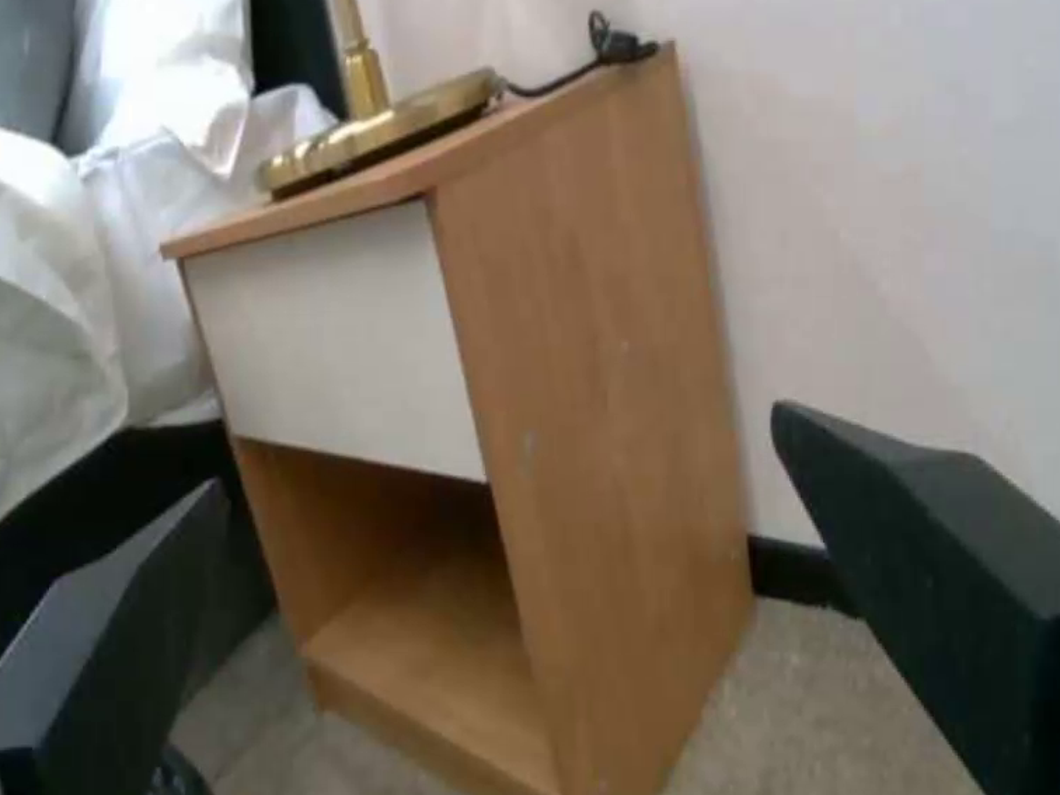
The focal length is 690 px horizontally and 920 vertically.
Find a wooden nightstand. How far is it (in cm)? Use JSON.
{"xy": [464, 342], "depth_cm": 42.3}
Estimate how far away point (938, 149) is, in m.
0.497
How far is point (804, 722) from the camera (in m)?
0.567
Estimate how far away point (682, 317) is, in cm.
58.8
